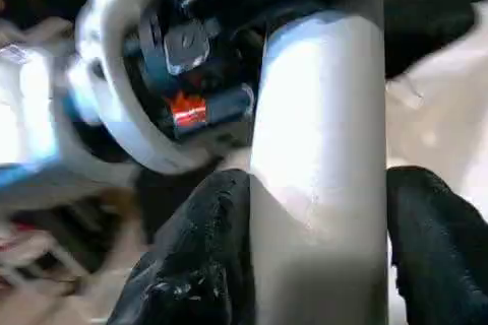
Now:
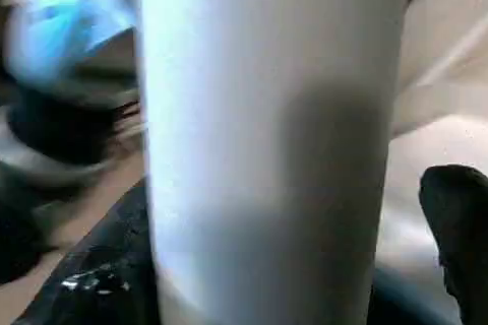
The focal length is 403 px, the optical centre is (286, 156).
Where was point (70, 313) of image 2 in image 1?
on the gripper
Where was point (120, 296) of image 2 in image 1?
on the gripper
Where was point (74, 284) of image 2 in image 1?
on the gripper
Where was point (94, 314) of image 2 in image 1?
on the gripper
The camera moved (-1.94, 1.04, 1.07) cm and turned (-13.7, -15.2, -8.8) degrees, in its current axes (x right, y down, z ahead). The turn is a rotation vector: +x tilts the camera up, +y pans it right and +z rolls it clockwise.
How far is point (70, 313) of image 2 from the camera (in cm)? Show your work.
Same point in image 1: it moves with the camera, so can't triangulate
Depth by eye ≈ 5.6 cm
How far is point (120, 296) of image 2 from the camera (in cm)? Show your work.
Same point in image 1: it moves with the camera, so can't triangulate
Depth by eye ≈ 6.2 cm
